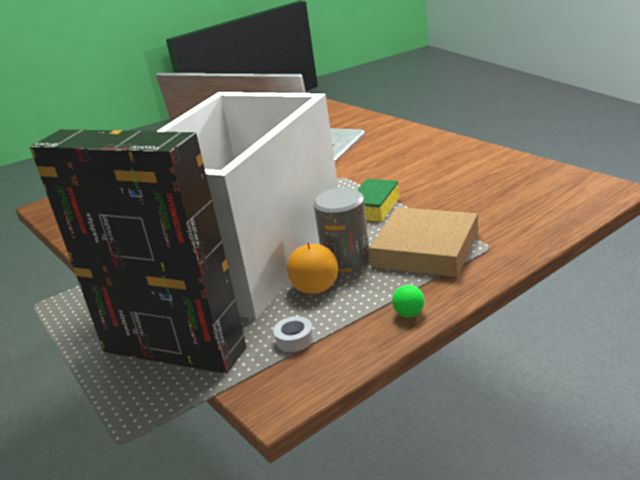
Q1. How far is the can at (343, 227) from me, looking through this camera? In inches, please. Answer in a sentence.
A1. The z-distance from the camera to the can at (343, 227) is 39.8 in.

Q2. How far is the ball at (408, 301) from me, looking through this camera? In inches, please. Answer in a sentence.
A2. The z-distance from the camera to the ball at (408, 301) is 36.1 in.

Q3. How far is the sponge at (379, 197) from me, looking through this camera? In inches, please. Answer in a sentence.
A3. The z-distance from the camera to the sponge at (379, 197) is 46.5 in.

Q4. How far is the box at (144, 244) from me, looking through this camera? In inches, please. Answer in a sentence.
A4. The z-distance from the camera to the box at (144, 244) is 32.4 in.

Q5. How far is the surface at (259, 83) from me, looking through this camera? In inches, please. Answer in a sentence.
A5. The z-distance from the camera to the surface at (259, 83) is 51.2 in.

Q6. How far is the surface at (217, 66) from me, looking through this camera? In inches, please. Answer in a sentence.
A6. The z-distance from the camera to the surface at (217, 66) is 148.1 in.

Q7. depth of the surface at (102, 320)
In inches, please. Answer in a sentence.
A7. The scene depth at the surface at (102, 320) is 36.5 in.

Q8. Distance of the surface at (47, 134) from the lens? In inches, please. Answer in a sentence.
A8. The distance between the lens and the surface at (47, 134) is 149.8 in.

